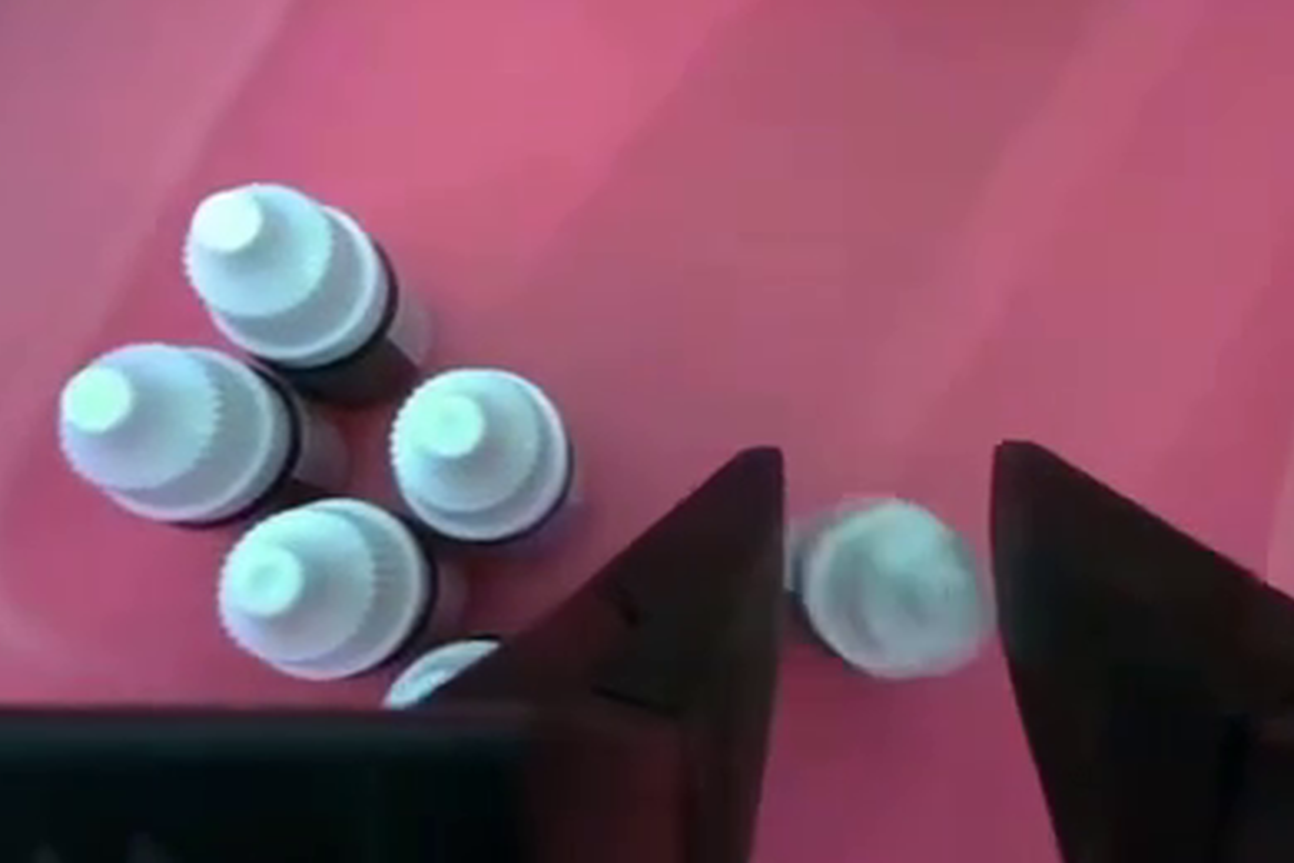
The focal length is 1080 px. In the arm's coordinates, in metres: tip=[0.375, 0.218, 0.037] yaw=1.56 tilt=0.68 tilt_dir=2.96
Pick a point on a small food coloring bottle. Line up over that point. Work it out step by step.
Small food coloring bottle: at (890, 595)
Going straight down, the gripper lands at: (886, 503)
Error right in the image ~ 0.000 m
Error up in the image ~ -0.010 m
Image right, in the arm's axes = (cos(yaw), sin(yaw)) = (cos(1.56), sin(1.56)) = (0.011, 1.000)
Image up, in the arm's axes = (-sin(yaw), cos(yaw)) = (-1.000, 0.011)
Move = error right * image right + error up * image up = 0.000 * (0.011, 1.000) + (-0.010) * (-1.000, 0.011) = (0.010, 0.000) m
Target = tip + move = (0.375, 0.218) + (0.010, 0.000) = (0.385, 0.218) m
Distance to move = sqrt(0.010**2 + 0.000**2) = 0.010 m
Lined up to begin with (within 0.02 m)? 0.010 < 0.02, so yes
